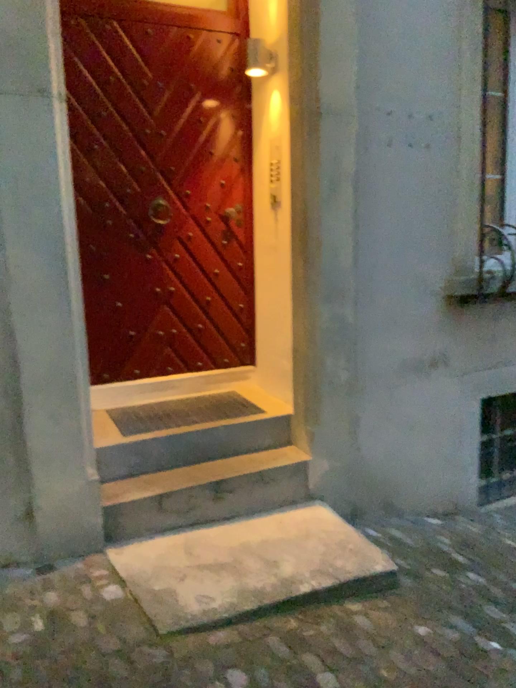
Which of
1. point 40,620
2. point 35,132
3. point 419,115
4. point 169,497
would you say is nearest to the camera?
point 40,620

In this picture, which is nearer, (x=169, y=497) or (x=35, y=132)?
(x=35, y=132)

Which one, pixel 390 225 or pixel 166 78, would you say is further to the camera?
pixel 166 78

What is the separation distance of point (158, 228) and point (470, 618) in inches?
98.9

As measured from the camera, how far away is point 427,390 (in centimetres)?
331

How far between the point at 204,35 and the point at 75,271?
182cm

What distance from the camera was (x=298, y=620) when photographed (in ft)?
7.02

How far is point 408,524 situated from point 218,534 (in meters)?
1.21

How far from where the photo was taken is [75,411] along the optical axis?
93.6 inches

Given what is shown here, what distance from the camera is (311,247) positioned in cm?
287

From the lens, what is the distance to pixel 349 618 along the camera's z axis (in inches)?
86.6

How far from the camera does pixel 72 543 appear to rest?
2439 millimetres

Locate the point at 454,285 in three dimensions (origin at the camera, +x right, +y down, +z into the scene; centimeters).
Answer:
(112, -29, 327)

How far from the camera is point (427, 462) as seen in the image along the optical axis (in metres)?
3.40

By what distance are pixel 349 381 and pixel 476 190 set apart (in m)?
1.29

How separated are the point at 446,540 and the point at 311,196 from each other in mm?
1950

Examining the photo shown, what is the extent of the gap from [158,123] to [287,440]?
6.33ft

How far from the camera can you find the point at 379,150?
2.94 meters

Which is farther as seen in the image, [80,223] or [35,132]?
[80,223]

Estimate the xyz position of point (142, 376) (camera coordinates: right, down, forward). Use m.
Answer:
(-0.69, 0.24, 3.49)

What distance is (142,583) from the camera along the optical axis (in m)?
2.25

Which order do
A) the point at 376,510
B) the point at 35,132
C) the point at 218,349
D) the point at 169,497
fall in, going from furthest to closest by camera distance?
the point at 218,349 > the point at 376,510 > the point at 169,497 > the point at 35,132

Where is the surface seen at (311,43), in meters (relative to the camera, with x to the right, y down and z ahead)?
(0.26, -1.37, 2.68)
